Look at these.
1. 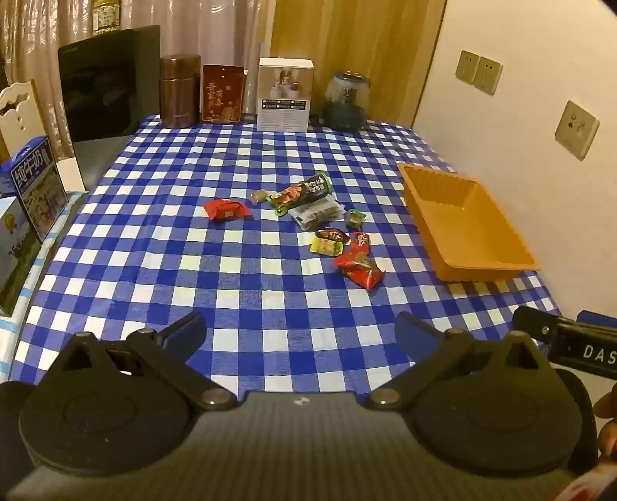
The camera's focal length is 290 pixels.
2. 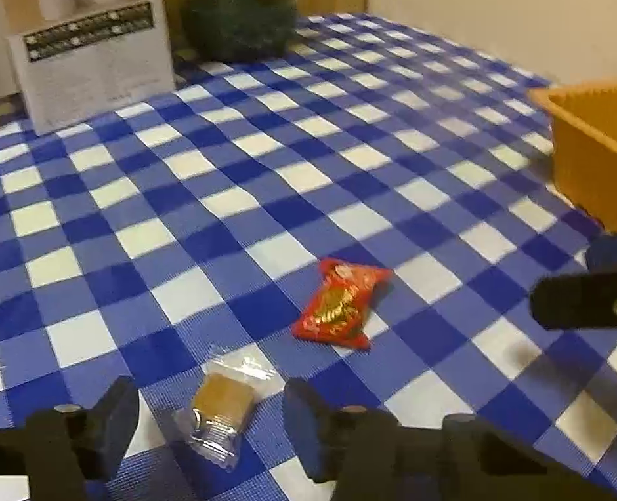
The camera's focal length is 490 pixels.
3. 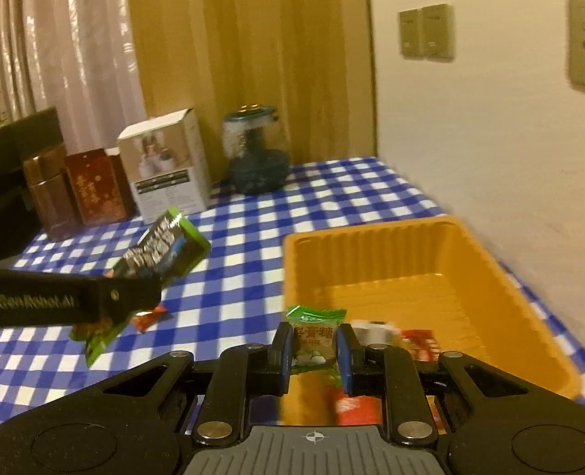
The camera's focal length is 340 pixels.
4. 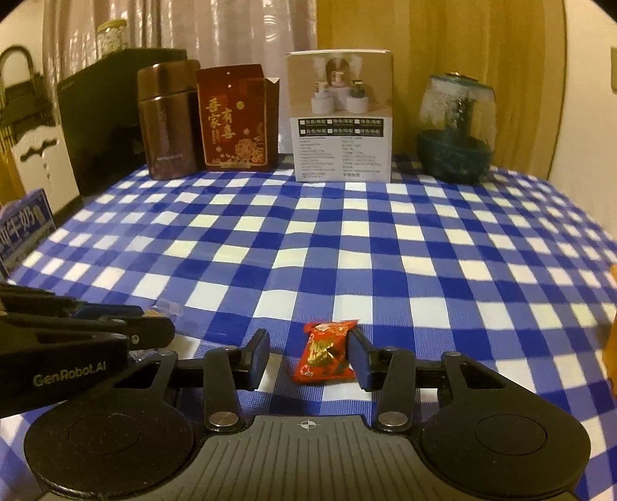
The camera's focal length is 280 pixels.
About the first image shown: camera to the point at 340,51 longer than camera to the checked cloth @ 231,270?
yes
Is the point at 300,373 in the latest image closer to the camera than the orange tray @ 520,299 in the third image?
yes
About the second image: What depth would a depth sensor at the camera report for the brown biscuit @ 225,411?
171 mm
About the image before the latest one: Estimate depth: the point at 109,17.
1144 mm
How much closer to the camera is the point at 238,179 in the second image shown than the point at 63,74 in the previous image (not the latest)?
913 mm
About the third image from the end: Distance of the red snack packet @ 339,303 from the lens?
210 mm
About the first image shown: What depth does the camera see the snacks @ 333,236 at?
422 mm
